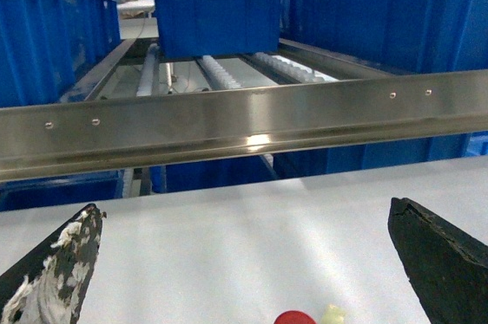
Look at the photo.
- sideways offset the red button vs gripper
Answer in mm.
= right: 54
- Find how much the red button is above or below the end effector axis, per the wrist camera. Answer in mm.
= down: 204
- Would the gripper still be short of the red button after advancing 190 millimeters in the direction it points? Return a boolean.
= False
